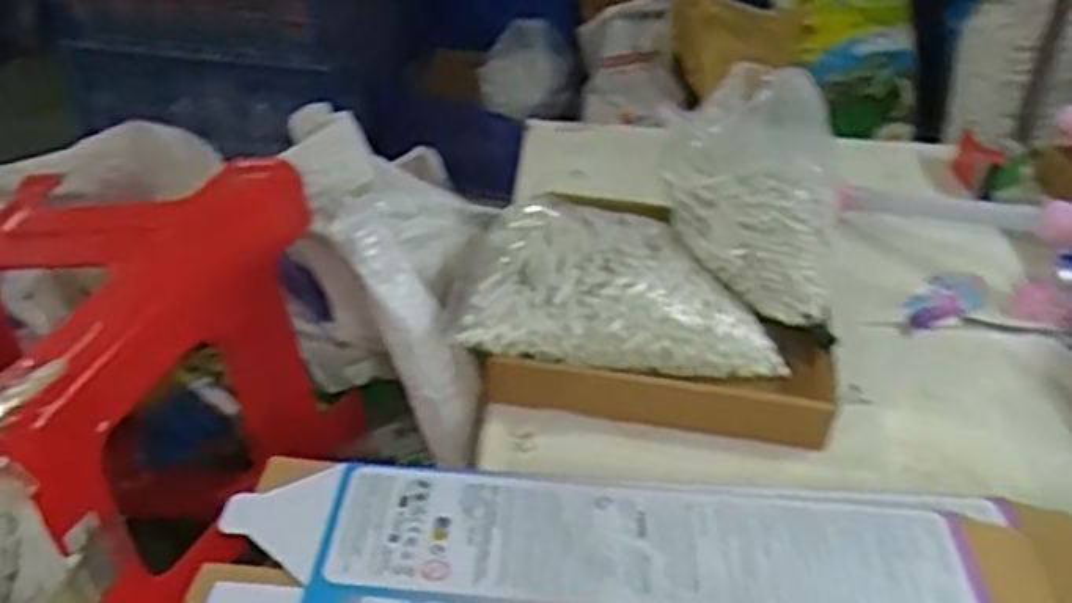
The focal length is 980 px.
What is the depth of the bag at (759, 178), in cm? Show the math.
Opposite edges: (759, 65), (759, 314)
Physical size ≈ 26.6 cm
Size in the image = 314 - 65 = 249 px
Depth = focal length · physical size / size in the image = 980 · 26.6 / 249 = 104.7 cm
